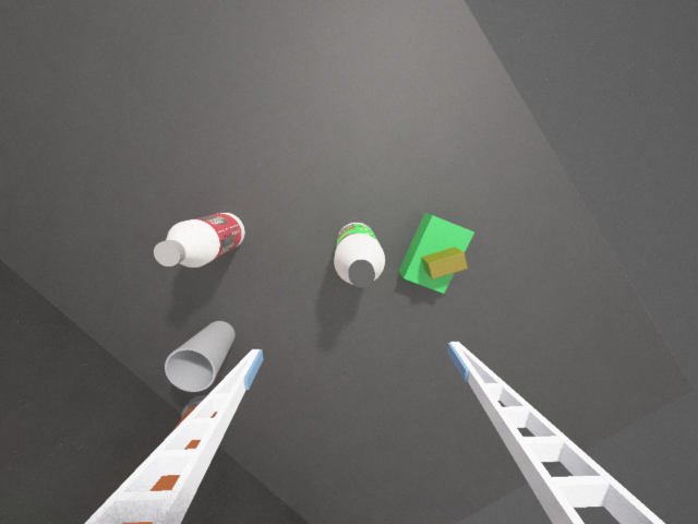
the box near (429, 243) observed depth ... 470 mm
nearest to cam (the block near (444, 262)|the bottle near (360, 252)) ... The bottle
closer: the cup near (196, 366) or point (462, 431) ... The cup near (196, 366)
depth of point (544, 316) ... 556 mm
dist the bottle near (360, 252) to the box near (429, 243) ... 167 mm
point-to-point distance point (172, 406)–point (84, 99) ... 572 mm
